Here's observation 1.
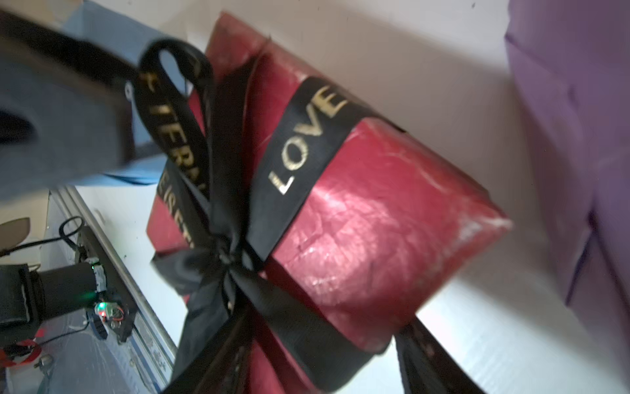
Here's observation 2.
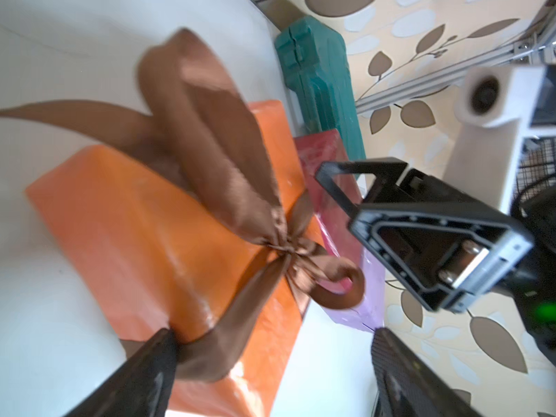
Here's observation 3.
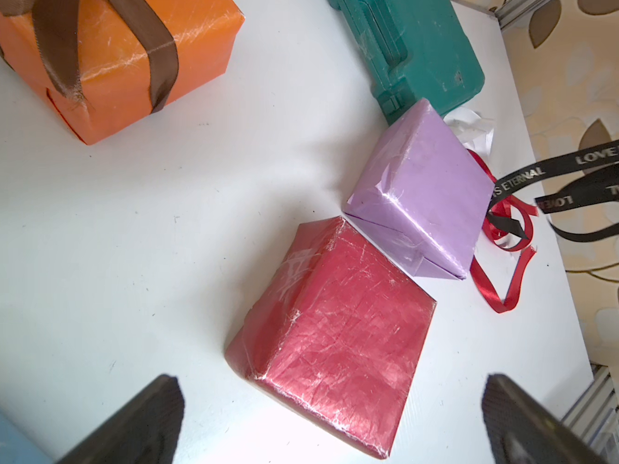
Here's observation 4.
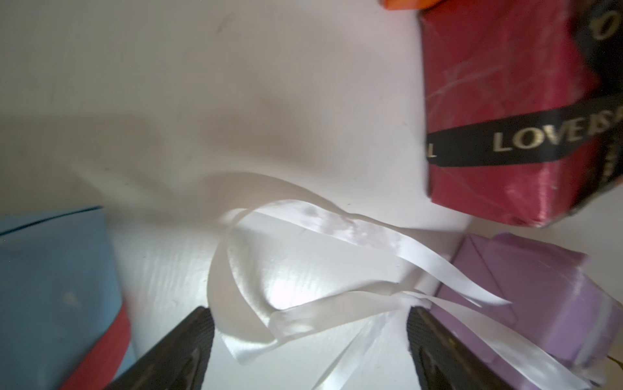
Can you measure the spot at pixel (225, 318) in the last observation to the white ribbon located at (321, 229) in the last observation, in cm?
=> 8.4
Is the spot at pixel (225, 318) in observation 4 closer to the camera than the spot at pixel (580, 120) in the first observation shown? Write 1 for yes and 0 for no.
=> 0
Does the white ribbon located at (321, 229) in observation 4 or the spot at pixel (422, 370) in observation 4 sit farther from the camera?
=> white ribbon located at (321, 229) in observation 4
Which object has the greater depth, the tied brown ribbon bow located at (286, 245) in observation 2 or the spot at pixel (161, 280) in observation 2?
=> tied brown ribbon bow located at (286, 245) in observation 2
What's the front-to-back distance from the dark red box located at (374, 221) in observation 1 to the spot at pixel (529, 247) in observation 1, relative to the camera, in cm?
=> 4.3
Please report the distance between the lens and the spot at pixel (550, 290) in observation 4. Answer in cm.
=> 15.0
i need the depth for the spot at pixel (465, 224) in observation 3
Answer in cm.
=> 32.5
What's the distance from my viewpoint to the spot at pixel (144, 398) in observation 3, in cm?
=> 8.6
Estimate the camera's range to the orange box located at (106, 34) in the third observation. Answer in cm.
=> 18.9
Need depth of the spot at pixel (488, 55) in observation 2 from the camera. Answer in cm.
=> 58.1
